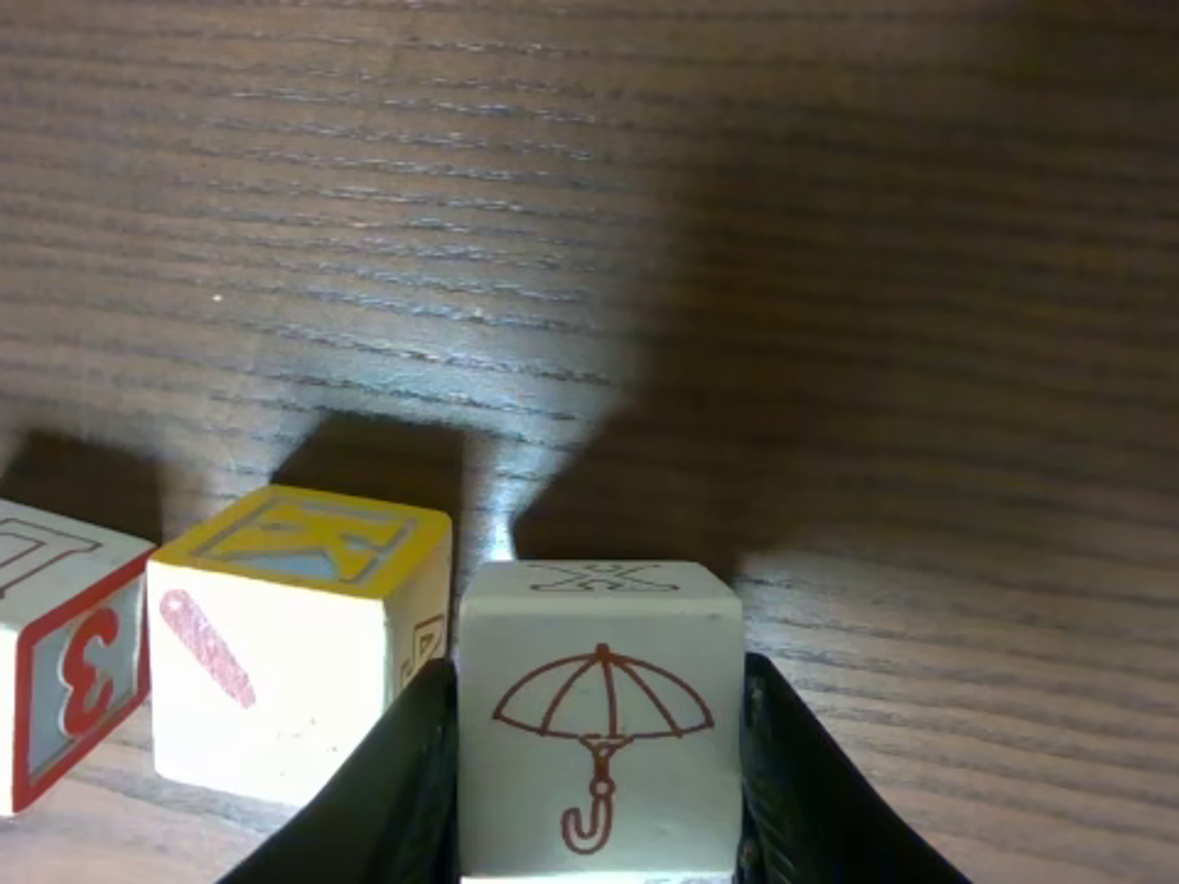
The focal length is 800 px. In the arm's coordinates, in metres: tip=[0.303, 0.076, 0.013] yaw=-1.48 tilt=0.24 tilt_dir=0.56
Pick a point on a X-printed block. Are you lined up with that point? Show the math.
X-printed block: at (603, 649)
Where the gripper would land: (585, 731)
Gap right in the picture: about 0.003 m
Gap up in the picture: about 0.014 m
Picture right, in the arm's axes = (cos(yaw), sin(yaw)) = (cos(-1.48), sin(-1.48)) = (0.091, -0.996)
Picture up, in the arm's axes = (-sin(yaw), cos(yaw)) = (0.996, 0.091)
Move = gap right * picture right + gap up * picture up = 0.003 * (0.091, -0.996) + 0.014 * (0.996, 0.091) = (0.014, -0.002) m
Target = tip + move = (0.303, 0.076) + (0.014, -0.002) = (0.317, 0.074) m
Length of the move = sqrt(0.014^2 + (-0.002)^2) = 0.014 m
Lined up (within 0.02 m)? 0.014 < 0.02, so yes
